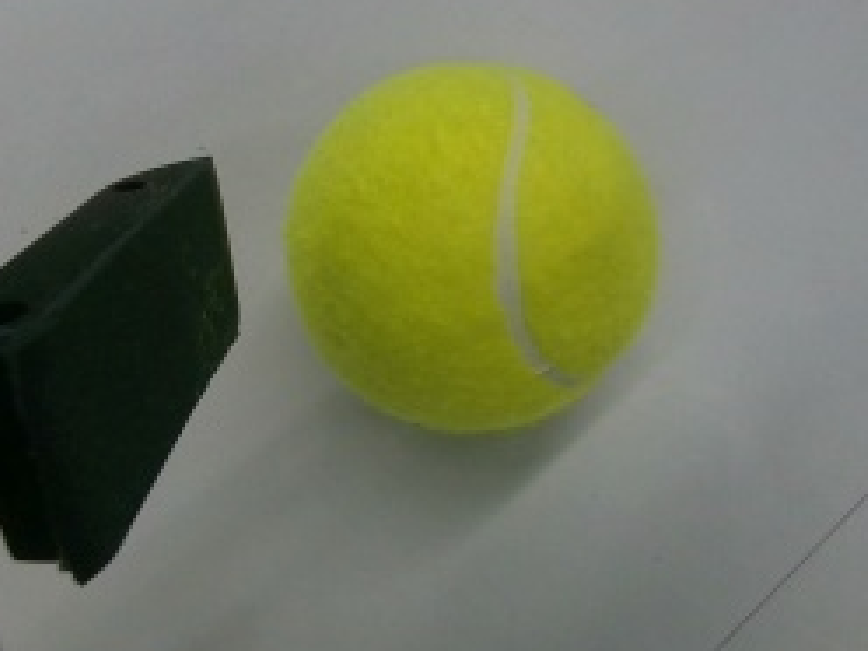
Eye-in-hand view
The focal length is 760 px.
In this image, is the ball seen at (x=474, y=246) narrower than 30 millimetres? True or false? false
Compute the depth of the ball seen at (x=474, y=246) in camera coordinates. About 109 millimetres from the camera.
